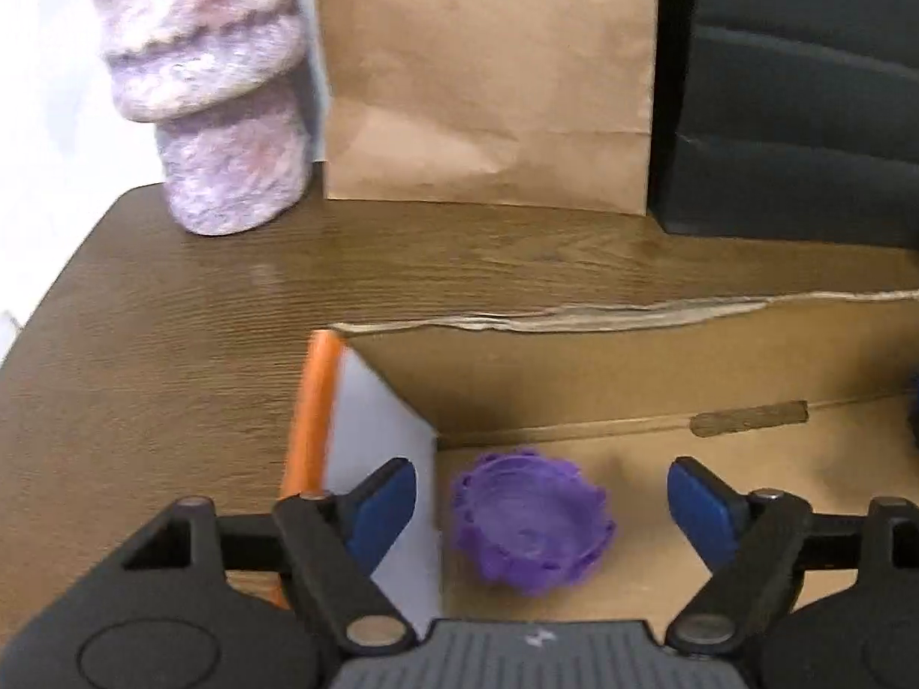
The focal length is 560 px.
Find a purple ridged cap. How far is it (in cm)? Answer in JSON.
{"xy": [531, 528], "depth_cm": 17.1}
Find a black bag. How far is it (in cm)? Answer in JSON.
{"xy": [862, 32], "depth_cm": 23.7}
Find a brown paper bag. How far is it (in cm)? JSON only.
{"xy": [486, 17], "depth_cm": 27.2}
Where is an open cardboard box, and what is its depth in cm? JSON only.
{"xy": [622, 355], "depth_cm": 19.5}
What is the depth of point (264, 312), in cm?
27.0
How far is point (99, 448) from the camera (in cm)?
20.2
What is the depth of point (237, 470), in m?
0.20
